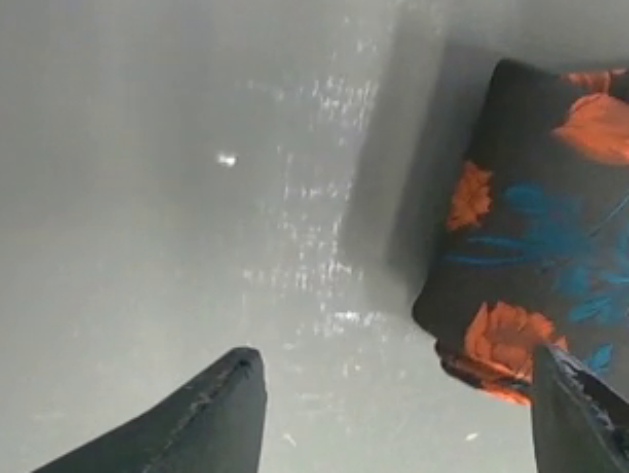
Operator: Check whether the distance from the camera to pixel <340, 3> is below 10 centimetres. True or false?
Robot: False
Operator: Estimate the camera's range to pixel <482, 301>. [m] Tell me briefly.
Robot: The range from the camera to pixel <482, 301> is 0.181 metres.
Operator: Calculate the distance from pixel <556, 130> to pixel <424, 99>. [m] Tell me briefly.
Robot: Taking depth into account, pixel <556, 130> and pixel <424, 99> are 0.042 metres apart.
